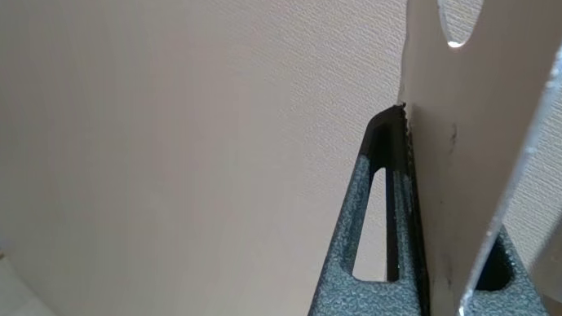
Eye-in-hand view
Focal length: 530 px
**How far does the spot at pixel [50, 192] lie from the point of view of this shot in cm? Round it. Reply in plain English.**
Roughly 59 centimeters.

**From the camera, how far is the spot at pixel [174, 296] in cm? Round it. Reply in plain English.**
Estimated at 50 centimeters.

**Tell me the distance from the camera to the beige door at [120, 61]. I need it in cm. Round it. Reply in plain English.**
Roughly 32 centimeters from the viewpoint.

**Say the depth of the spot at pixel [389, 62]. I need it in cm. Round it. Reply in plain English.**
I'd say 18 centimeters.

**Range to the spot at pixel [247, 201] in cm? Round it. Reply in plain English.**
About 31 centimeters from the camera.

